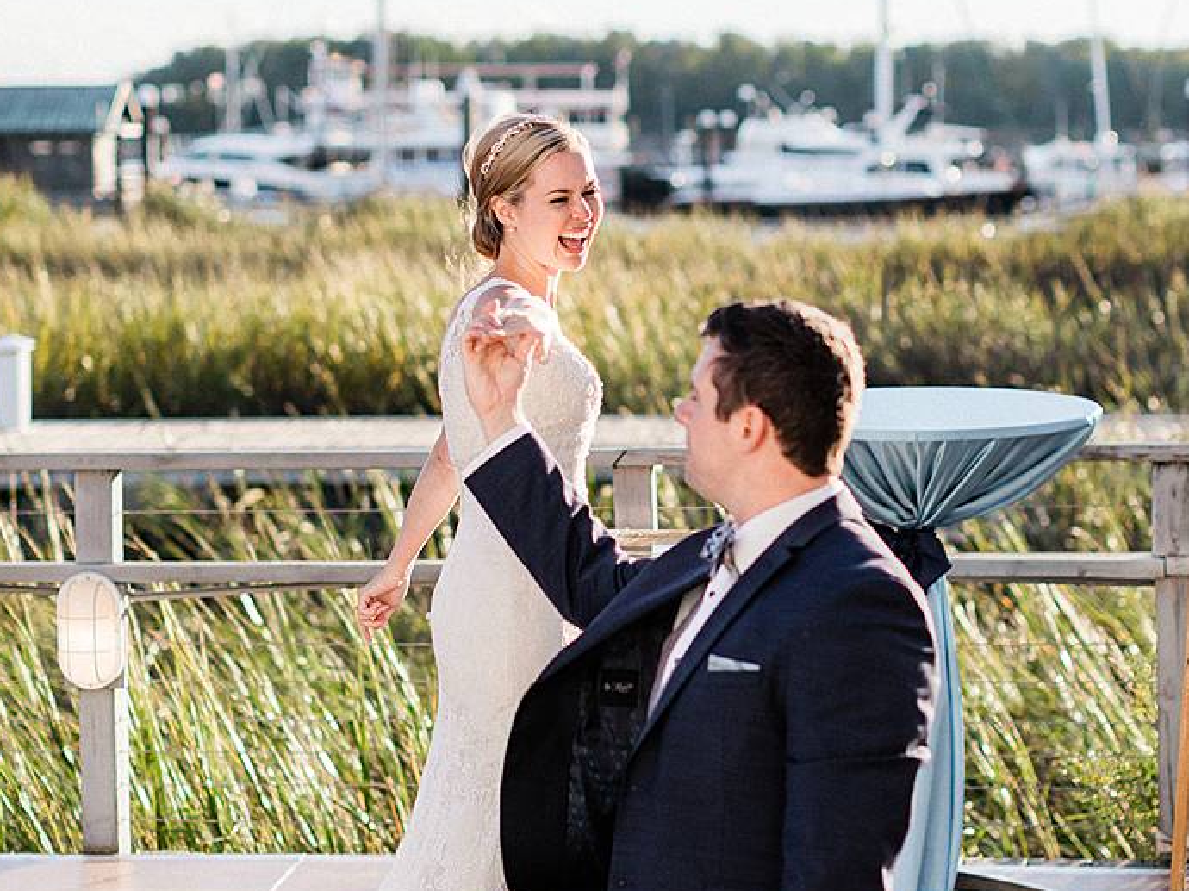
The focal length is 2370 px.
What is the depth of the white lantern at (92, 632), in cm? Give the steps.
Opposite edges: (92, 571), (92, 693)
Actual size ~ 25.5 cm
Apparent size = 693 - 571 = 122 px
Distance = focal length * actual size / apparent size = 2370 * 25.5 / 122 = 495.4 cm
